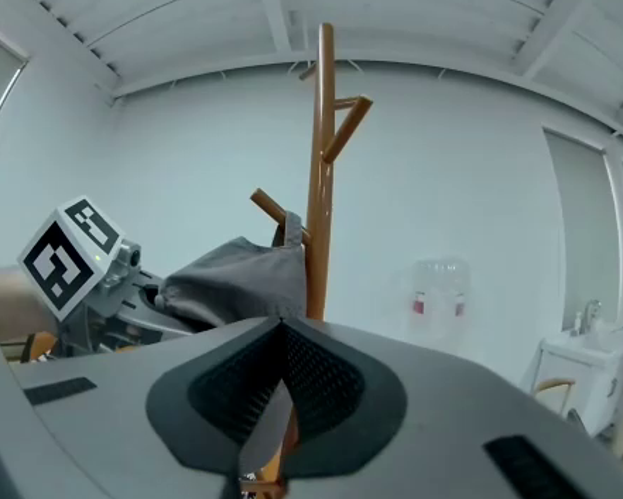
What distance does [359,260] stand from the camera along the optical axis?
3.576 ft

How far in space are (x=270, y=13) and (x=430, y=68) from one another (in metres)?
1.070

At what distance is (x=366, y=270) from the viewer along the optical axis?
1.088m

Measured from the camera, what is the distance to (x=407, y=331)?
42.29 inches

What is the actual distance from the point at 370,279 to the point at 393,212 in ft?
1.174

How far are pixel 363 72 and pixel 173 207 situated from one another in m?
1.513

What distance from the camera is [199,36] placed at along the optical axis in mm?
887

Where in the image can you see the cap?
(233, 274)

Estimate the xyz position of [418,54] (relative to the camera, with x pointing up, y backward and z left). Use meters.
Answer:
(1.120, -0.889, -0.687)

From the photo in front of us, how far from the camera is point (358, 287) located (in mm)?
1093

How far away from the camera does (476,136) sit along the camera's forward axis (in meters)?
1.007

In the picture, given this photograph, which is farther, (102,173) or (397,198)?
(102,173)

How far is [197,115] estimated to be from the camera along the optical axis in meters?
1.163

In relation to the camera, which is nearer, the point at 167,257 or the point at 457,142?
the point at 457,142

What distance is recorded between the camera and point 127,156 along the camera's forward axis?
1227 millimetres

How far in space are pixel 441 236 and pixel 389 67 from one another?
3.623ft

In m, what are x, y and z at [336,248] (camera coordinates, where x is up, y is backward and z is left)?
(0.006, -1.099, -0.130)

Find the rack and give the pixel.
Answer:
(324,170)
